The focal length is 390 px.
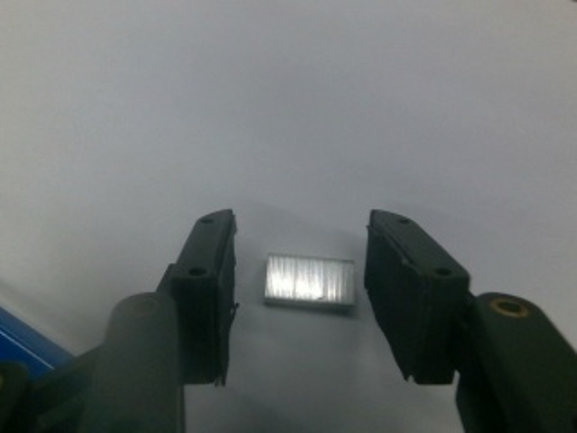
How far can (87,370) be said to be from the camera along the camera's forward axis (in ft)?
0.20

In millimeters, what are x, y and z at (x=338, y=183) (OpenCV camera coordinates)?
(15, -10, 121)

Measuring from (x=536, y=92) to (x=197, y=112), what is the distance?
0.12 meters

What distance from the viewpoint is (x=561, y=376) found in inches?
2.09

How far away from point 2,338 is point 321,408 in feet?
0.26

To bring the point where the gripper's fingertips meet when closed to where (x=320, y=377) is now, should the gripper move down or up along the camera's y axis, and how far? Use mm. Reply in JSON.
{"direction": "down", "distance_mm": 34}

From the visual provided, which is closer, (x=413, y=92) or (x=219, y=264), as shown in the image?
(x=219, y=264)

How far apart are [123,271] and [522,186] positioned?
0.406ft

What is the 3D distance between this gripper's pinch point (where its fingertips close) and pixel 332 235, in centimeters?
1.1

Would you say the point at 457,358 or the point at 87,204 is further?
the point at 87,204

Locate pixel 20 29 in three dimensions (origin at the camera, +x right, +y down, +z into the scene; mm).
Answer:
(-92, -64, 128)

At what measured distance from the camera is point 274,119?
126 mm

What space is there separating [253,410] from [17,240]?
81 mm

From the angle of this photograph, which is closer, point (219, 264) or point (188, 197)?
point (219, 264)

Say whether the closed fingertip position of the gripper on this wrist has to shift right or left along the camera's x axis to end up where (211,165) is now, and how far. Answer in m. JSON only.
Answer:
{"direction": "left", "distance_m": 0.026}

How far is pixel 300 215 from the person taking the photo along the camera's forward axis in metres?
0.12

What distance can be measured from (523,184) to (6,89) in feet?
0.55

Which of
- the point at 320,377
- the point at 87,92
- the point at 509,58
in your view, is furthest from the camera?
the point at 509,58

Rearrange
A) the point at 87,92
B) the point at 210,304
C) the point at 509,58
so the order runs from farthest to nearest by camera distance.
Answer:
1. the point at 509,58
2. the point at 87,92
3. the point at 210,304

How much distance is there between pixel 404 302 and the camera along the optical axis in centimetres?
7.6

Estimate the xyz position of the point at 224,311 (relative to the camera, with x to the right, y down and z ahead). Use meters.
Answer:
(-0.012, 0.018, 0.075)

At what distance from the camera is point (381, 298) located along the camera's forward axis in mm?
86

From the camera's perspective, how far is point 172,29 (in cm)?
13.4

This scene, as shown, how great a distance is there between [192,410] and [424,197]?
9.0 cm

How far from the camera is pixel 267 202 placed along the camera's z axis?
0.384 feet

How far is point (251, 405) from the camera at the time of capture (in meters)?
0.10

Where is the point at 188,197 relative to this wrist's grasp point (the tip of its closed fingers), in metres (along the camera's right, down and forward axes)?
(-0.032, -0.014, 0.003)
